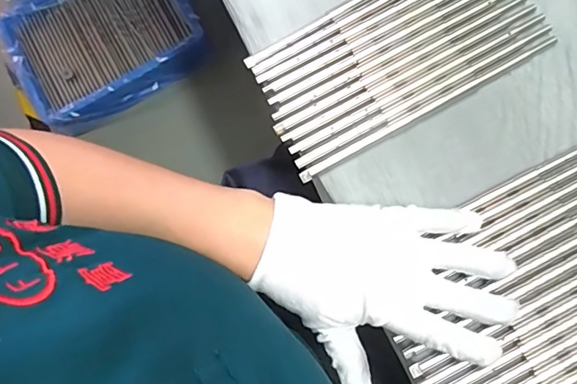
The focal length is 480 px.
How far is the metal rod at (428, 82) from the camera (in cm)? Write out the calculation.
Endpoints: (293, 157), (544, 18)
Real span ~ 20.9 cm
Span in the image = sqrt((544 - 293)**2 + (157 - 18)**2) = 287 px
Depth = focal length * real span / span in the image = 480 * 20.9 / 287 = 35.0 cm
